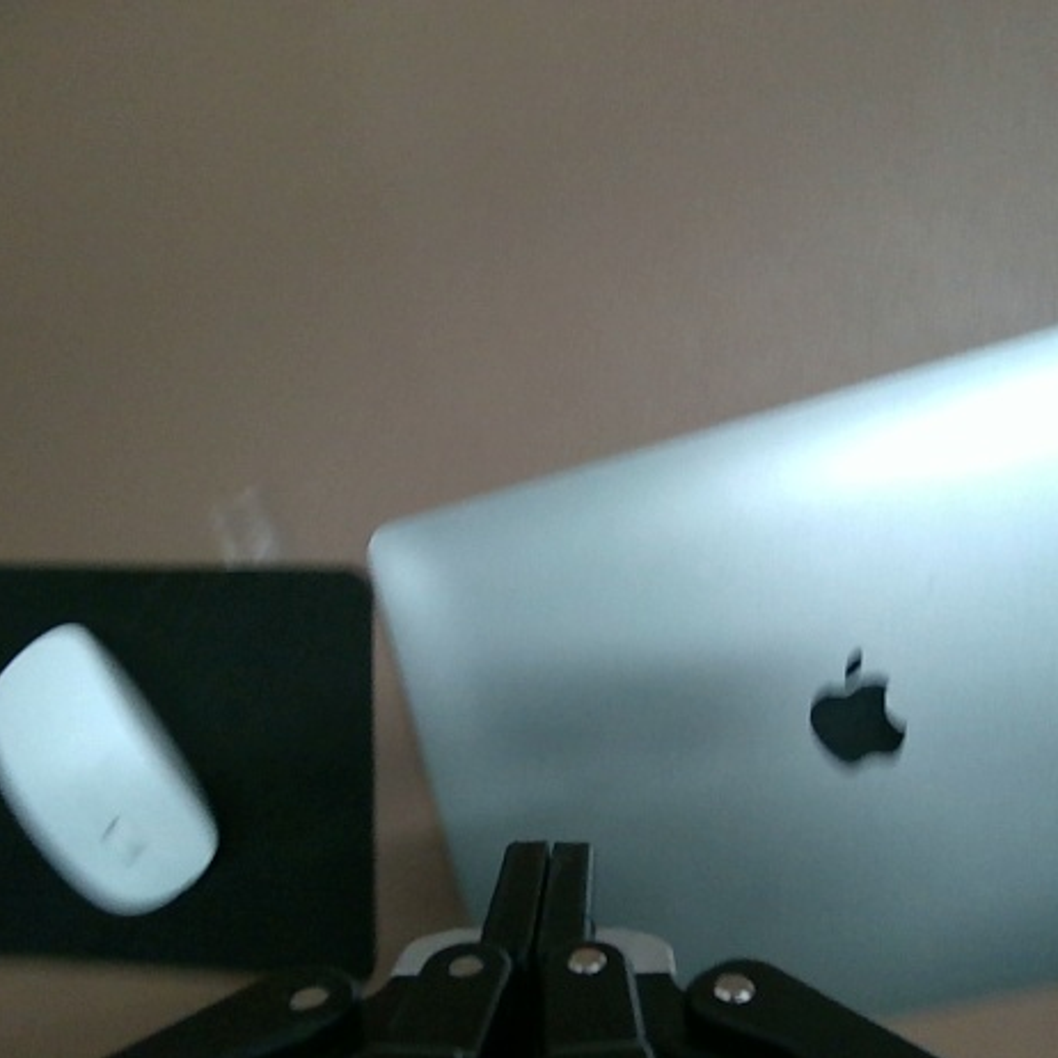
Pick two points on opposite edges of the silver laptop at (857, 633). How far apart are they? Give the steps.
True size ≈ 20.9 cm
Endpoints: (793, 407), (962, 997)
Size in the image = sqrt((962 - 793)^2 + (997 - 407)^2) = 614 px
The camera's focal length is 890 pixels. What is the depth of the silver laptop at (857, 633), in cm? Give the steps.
Distance from the camera = focal length * true size / size in the image = 890 * 20.9 / 614 = 30.3 cm
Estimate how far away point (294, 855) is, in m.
0.340
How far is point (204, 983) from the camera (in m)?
0.346
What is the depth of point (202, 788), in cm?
34.4
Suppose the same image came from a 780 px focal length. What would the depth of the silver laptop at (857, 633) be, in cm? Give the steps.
Distance from the camera = focal length * true size / size in the image = 780 * 20.9 / 614 = 26.6 cm
